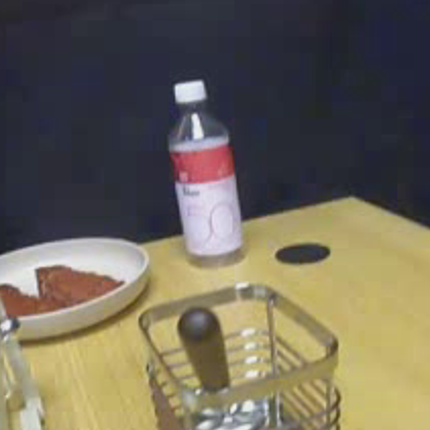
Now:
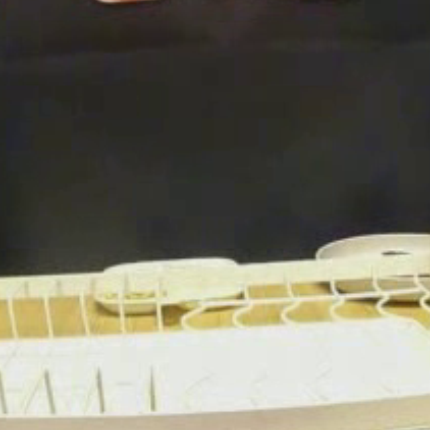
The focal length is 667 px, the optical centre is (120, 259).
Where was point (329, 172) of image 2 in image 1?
out of view
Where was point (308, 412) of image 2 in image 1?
out of view
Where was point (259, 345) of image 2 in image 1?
out of view
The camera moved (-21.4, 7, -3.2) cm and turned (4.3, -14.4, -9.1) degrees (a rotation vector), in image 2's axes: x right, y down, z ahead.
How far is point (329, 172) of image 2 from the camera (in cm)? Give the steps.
Same point in image 1: out of view, so can't triangulate
Estimated depth ~ 81.4 cm
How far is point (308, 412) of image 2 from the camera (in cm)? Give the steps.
Same point in image 1: out of view, so can't triangulate
Estimated depth ~ 25.5 cm
